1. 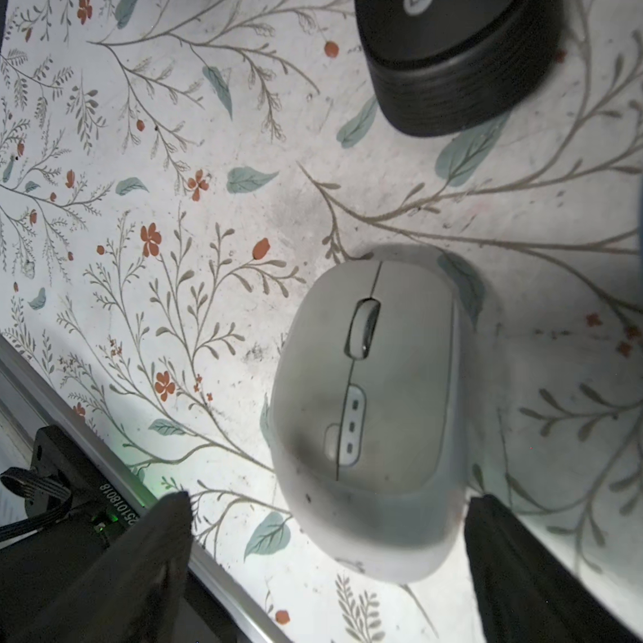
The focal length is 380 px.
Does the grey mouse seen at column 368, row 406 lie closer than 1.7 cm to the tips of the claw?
no
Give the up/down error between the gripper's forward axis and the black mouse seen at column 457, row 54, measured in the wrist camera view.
9.7 cm up
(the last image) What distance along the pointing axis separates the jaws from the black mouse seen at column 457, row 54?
5.9 cm
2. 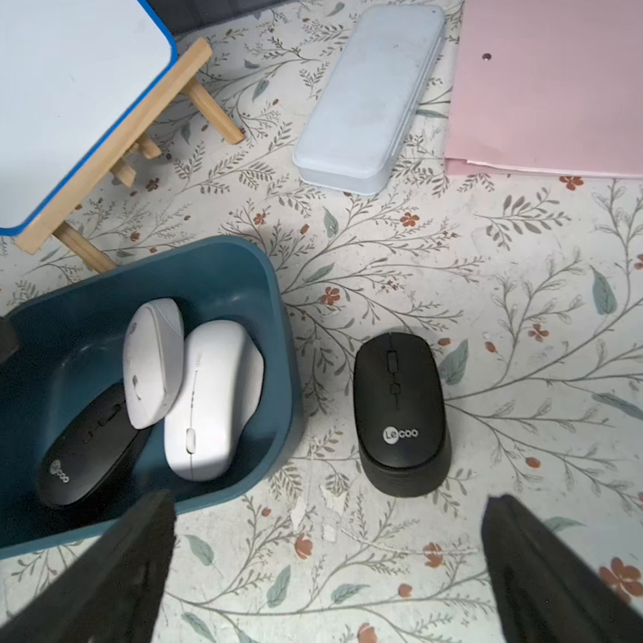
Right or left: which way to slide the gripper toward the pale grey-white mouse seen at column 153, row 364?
left
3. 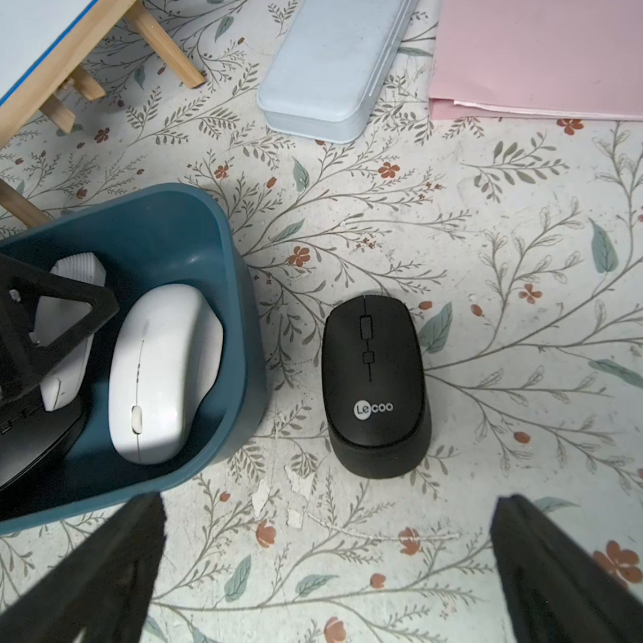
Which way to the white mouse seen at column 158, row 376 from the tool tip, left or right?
left
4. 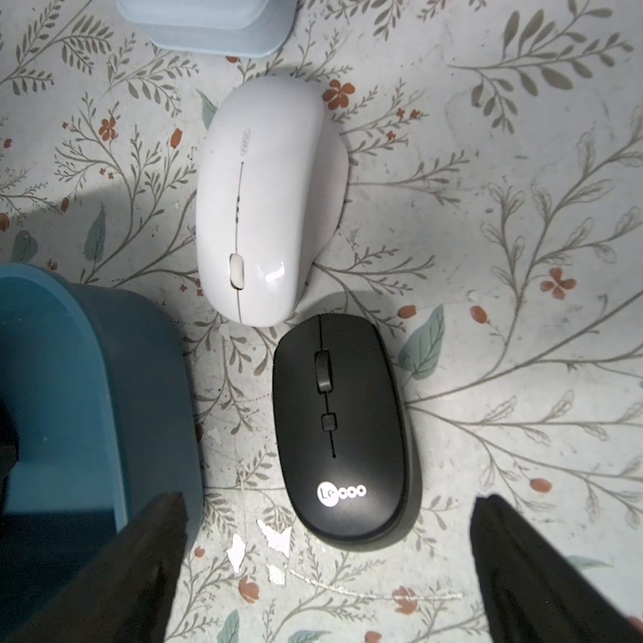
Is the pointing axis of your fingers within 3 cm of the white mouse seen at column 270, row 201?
no
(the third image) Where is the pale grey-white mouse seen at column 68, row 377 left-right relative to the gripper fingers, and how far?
15.3 cm left
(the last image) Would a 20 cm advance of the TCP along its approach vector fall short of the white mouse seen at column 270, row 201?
no
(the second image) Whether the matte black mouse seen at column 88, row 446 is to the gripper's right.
no
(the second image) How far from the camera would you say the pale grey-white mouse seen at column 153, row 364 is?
26.5 cm
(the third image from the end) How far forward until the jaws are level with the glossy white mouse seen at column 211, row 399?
14.6 cm
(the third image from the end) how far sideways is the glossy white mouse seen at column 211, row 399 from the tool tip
8.7 cm left
